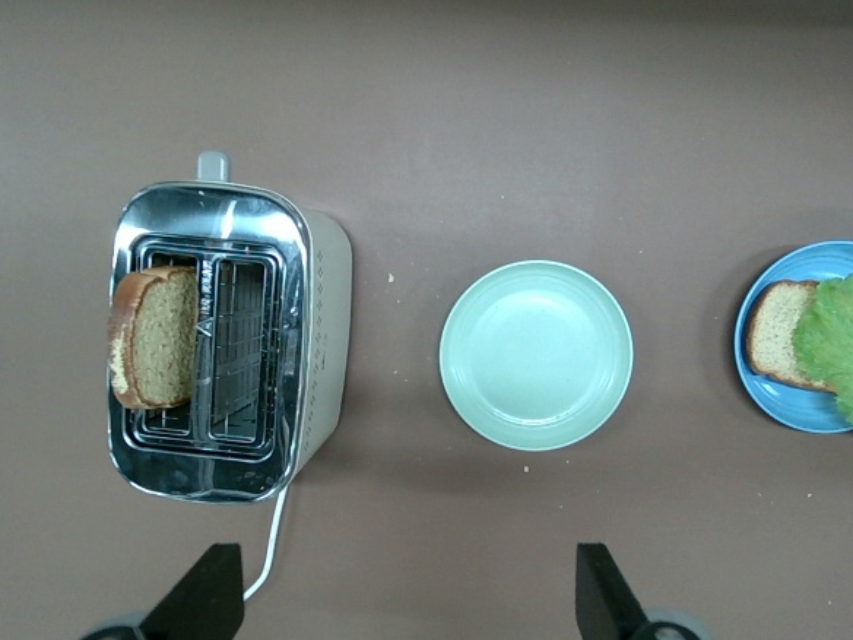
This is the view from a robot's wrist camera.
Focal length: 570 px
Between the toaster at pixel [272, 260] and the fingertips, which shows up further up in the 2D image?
the toaster at pixel [272, 260]
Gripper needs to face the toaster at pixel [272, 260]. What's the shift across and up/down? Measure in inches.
left 5, up 4
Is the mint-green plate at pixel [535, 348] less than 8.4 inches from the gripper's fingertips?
no
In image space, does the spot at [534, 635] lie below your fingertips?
yes
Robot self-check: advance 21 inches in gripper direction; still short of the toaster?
no
